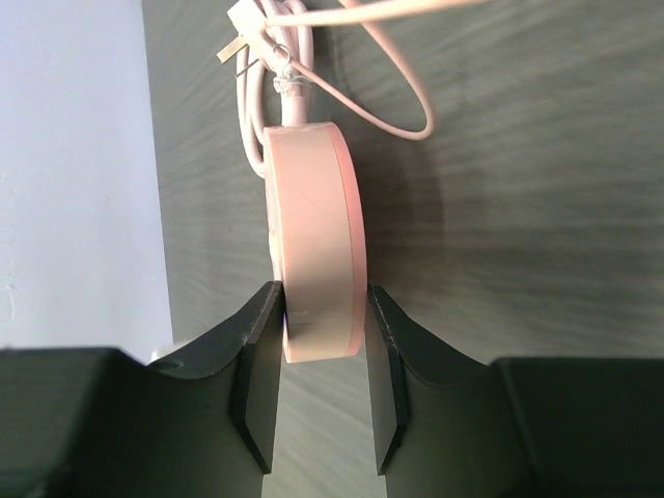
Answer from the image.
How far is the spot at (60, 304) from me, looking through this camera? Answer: 0.506 meters
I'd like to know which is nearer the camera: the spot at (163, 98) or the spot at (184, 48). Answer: the spot at (184, 48)
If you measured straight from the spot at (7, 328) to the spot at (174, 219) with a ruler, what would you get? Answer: 0.239 meters
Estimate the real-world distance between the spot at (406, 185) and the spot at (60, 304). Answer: 0.511 meters
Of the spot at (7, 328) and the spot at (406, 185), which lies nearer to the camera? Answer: the spot at (406, 185)
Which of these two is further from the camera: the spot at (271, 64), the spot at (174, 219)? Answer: the spot at (174, 219)
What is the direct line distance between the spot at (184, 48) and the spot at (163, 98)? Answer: 0.097 meters
